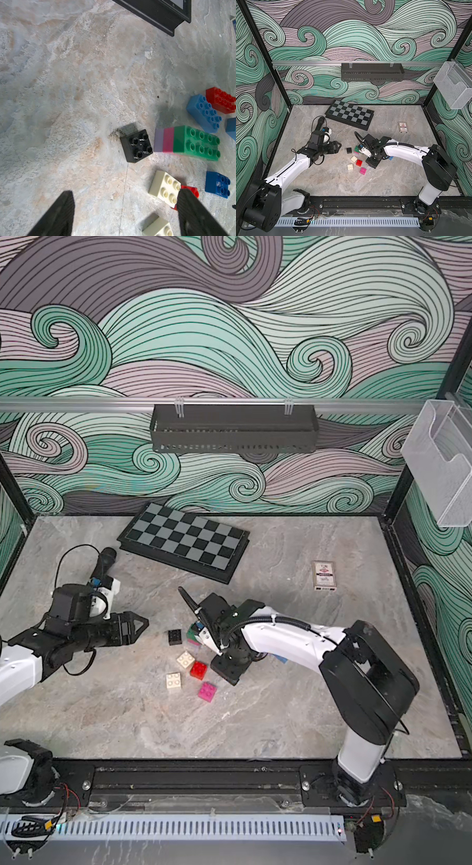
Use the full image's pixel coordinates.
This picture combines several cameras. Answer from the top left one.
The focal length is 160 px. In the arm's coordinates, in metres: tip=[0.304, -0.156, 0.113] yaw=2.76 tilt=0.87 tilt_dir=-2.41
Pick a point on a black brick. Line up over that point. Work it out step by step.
Black brick: pixel (136, 145)
Going straight down, the gripper lands at: (81, 176)
Gap right in the image ~ 0.061 m
Gap up in the image ~ 0.033 m
Image right, in the arm's axes = (cos(yaw), sin(yaw)) = (cos(2.76), sin(2.76)) = (-0.928, 0.372)
Image up, in the arm's axes = (-sin(yaw), cos(yaw)) = (-0.372, -0.928)
Move = gap right * image right + gap up * image up = 0.061 * (-0.928, 0.372) + 0.033 * (-0.372, -0.928) = (-0.069, -0.008) m
Target = tip + move = (0.304, -0.156) + (-0.069, -0.008) = (0.235, -0.164) m
Length of the move = sqrt((-0.069)**2 + (-0.008)**2) = 0.069 m
Lined up before moving (within 0.02 m)? 0.069 >= 0.02, so no
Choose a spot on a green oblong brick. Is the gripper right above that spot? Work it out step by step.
Green oblong brick: pixel (196, 143)
Going straight down, the gripper lands at: (81, 176)
Gap right in the image ~ 0.130 m
Gap up in the image ~ 0.036 m
Image right, in the arm's axes = (cos(yaw), sin(yaw)) = (cos(2.76), sin(2.76)) = (-0.928, 0.372)
Image up, in the arm's axes = (-sin(yaw), cos(yaw)) = (-0.372, -0.928)
Move = gap right * image right + gap up * image up = 0.130 * (-0.928, 0.372) + 0.036 * (-0.372, -0.928) = (-0.134, 0.015) m
Target = tip + move = (0.304, -0.156) + (-0.134, 0.015) = (0.170, -0.141) m
Length of the move = sqrt((-0.134)**2 + 0.015**2) = 0.135 m
Lined up (within 0.02 m)? 0.135 >= 0.02, so no
